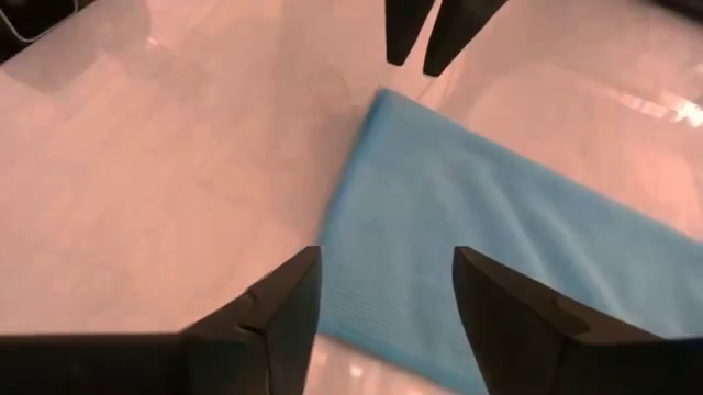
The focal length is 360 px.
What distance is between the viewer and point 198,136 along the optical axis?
0.21 meters

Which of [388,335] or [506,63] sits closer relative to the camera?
[388,335]

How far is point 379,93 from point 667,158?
0.848 feet

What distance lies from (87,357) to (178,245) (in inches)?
5.99

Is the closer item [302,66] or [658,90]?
[302,66]

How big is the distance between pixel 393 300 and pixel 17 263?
0.17m

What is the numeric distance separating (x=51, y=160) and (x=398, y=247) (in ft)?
0.62

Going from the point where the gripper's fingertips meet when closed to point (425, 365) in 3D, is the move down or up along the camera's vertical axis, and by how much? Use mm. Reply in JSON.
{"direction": "down", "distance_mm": 64}

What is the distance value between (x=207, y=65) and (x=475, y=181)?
195mm

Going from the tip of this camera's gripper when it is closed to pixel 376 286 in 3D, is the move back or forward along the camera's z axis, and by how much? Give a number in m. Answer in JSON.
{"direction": "forward", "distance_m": 0.079}

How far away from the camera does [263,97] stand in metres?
0.23

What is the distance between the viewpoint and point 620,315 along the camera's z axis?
0.21 m

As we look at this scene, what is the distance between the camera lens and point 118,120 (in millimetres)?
201

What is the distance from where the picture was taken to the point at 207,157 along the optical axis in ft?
0.66

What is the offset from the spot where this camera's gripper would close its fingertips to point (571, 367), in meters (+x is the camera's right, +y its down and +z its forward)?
(0.025, 0.008, -0.053)

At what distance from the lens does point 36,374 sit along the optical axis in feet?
0.12

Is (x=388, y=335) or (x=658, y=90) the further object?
(x=658, y=90)

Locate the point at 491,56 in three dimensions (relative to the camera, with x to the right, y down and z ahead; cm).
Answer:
(12.6, -12.8, 31.7)

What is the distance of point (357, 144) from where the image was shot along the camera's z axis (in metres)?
0.23

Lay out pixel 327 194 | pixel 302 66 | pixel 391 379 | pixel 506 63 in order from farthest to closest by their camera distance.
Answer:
1. pixel 506 63
2. pixel 302 66
3. pixel 327 194
4. pixel 391 379

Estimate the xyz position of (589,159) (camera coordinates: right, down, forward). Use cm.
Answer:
(18.8, -3.1, 27.9)

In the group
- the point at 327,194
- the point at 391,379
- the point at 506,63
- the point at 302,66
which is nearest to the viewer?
the point at 391,379

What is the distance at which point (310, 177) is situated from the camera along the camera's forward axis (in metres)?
0.21

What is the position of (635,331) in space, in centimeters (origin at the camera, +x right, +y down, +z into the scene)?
(4.9, 2.3, 6.0)

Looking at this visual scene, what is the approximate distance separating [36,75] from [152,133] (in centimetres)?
7.5

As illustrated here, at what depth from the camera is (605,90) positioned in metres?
0.33

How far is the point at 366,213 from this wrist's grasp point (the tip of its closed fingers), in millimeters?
100
